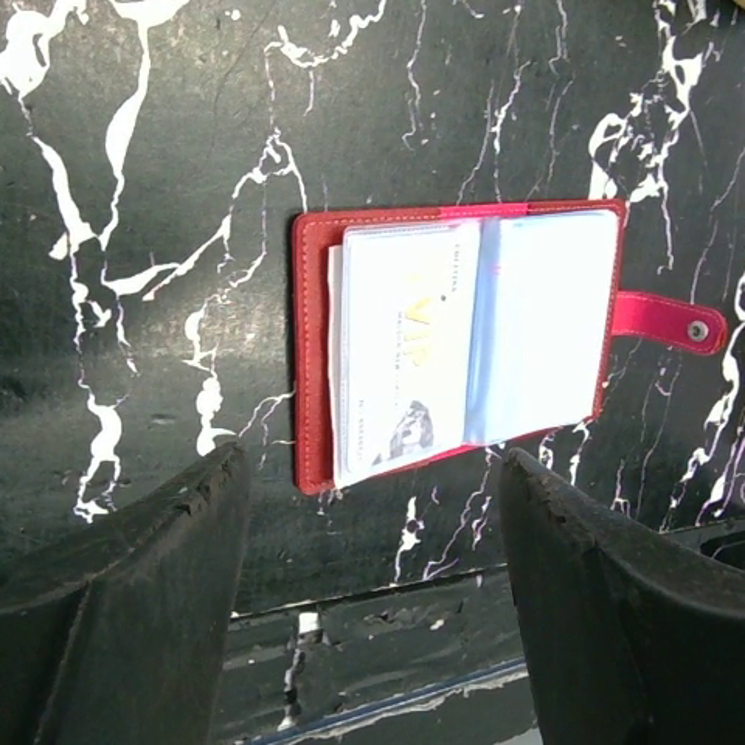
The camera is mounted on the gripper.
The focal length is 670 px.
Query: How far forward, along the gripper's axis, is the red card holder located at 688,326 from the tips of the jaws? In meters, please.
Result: 0.130 meters
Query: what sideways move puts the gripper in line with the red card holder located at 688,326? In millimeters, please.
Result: 141 millimeters to the right
